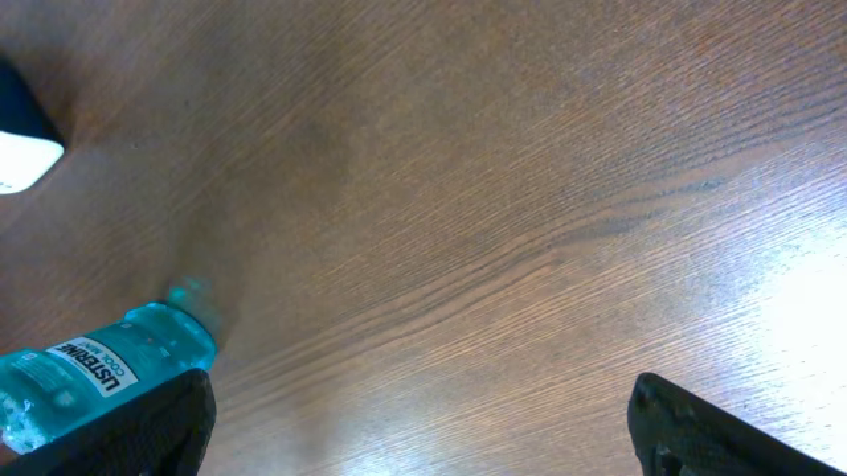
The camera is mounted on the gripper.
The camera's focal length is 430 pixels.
Input: If something struck the white barcode scanner @ (31,140) on its left as seen in the photo, would the white barcode scanner @ (31,140) move toward the middle or the edge of the frame?
Output: The middle.
Input: The mouthwash bottle @ (66,382) lands on which side, right or left, if the image is flipped side-to-side?
Output: Right.
